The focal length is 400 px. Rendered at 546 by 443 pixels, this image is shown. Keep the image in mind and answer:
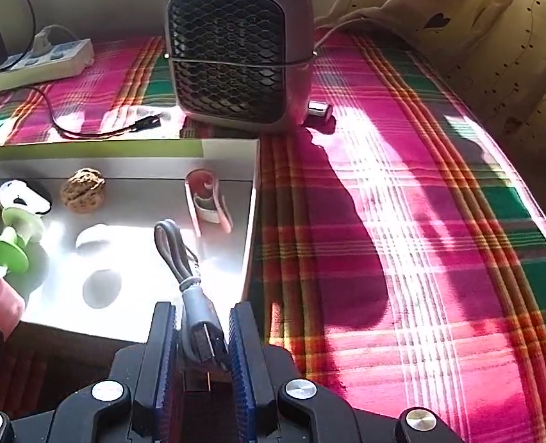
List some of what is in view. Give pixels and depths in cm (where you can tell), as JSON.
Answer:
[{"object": "white power strip", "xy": [15, 61], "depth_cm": 39.7}, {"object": "short grey USB cable", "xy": [195, 298]}, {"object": "small grey heater", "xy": [239, 42], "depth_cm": 25.6}]

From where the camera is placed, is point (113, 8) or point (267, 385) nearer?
point (267, 385)

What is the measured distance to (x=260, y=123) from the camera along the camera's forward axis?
0.29 m

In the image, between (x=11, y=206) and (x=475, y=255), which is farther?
(x=475, y=255)

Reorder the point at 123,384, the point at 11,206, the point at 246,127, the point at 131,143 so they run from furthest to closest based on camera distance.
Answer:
the point at 246,127 → the point at 131,143 → the point at 11,206 → the point at 123,384

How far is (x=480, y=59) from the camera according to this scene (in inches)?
21.69

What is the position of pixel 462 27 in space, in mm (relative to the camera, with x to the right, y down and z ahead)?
(289, -273, 479)

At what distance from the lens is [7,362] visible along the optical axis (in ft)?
0.55

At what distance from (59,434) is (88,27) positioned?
0.65 m

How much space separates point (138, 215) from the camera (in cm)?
24.6

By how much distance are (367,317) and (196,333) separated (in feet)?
0.39

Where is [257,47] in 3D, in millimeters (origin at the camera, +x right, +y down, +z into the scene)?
(-7, -120, 255)

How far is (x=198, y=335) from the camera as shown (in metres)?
0.11

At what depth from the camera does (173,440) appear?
0.15m

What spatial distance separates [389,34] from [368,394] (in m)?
0.47

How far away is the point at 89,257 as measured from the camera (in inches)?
8.70

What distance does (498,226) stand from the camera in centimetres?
24.7

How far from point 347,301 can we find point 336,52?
35.5 cm
